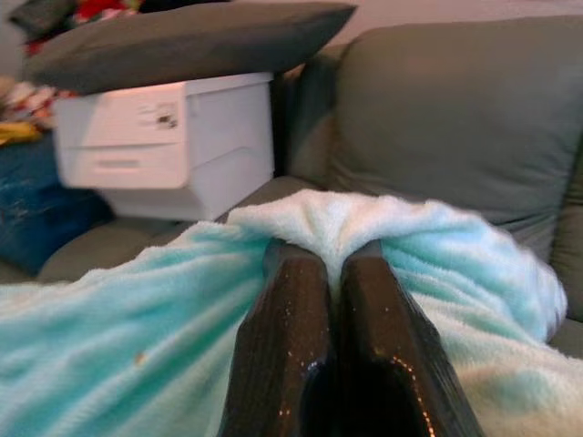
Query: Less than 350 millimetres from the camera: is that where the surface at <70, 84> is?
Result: no
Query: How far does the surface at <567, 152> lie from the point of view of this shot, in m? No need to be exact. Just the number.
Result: 0.75
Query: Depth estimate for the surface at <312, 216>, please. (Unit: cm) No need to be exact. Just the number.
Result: 10
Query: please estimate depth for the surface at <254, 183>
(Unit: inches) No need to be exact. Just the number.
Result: 38
